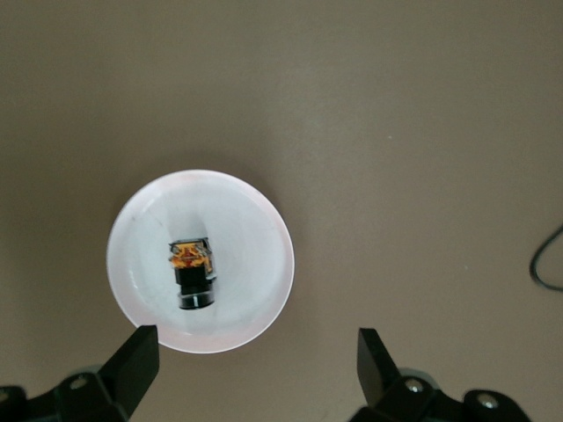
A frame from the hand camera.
Input: Can you tell how far the switch at (193, 277) is from the camera in centimeters? Tell me briefly.
Output: 32.6cm or so.
Input: Please tell me the depth of the plate at (264, 220) as seen from the camera. [centimeters] Tell me briefly.
Output: Roughly 34.4cm from the viewpoint.
Input: Camera distance of the spot at pixel (200, 284) in centimeters? Tell me briefly.
Output: Maybe 32.7cm.
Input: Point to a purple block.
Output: I can't find the purple block in this picture.
Input: Tell me the distance from the viewpoint to the spot at pixel (225, 289). [centimeters] Answer in a sentence.
Output: Its depth is about 35.6cm.
